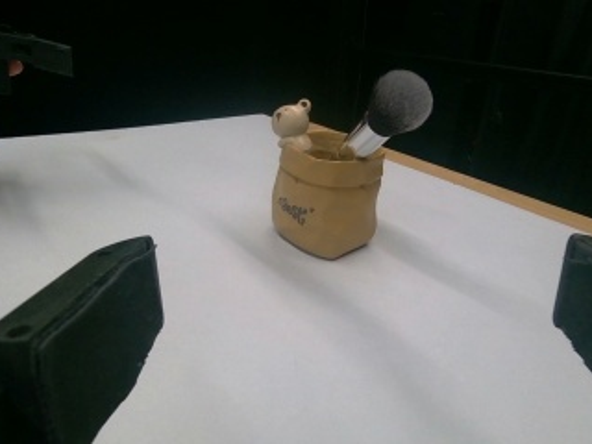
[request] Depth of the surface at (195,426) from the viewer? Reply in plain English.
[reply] 17.5 cm, roughly.
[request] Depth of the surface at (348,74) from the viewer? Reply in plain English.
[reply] 154.4 cm, roughly.
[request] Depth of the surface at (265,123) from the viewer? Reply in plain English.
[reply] 67.4 cm, roughly.
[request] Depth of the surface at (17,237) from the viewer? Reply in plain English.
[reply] 30.8 cm, roughly.
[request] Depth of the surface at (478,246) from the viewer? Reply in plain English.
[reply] 32.6 cm, roughly.
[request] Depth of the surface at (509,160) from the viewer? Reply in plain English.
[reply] 197.0 cm, roughly.
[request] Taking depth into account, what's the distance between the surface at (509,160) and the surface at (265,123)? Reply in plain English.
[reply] ~172.8 cm
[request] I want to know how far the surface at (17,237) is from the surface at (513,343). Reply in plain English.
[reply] approx 34.7 cm
